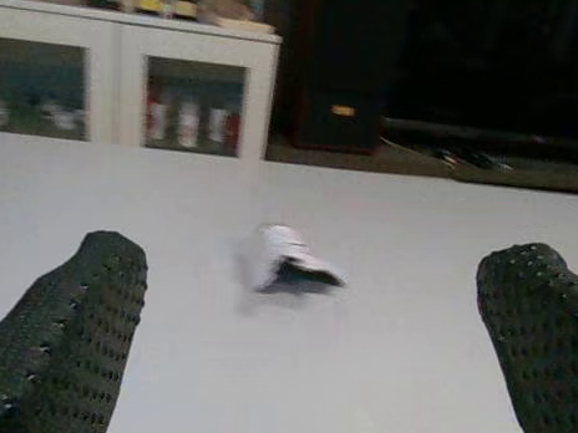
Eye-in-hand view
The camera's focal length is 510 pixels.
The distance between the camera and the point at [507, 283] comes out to nine centimetres.
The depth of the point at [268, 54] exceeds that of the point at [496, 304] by one hundred two centimetres.
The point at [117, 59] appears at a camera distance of one hundred six centimetres.
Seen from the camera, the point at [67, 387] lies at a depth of seven centimetres.
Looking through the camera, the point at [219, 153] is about one hundred twenty-two centimetres away.
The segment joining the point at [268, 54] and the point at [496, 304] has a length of one hundred nine centimetres.
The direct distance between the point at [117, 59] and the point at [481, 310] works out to one hundred ten centimetres.
